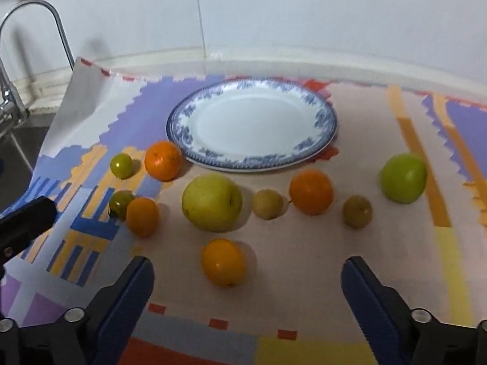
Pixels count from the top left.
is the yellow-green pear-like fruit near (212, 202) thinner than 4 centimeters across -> No.
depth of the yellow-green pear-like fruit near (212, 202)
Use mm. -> The camera is 213 millimeters from the yellow-green pear-like fruit near (212, 202).
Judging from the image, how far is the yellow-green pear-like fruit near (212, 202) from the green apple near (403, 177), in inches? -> They're about 6.8 inches apart.
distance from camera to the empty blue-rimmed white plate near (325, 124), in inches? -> Its depth is about 13.0 inches.
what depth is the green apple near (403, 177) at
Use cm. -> The depth is 22.5 centimeters.
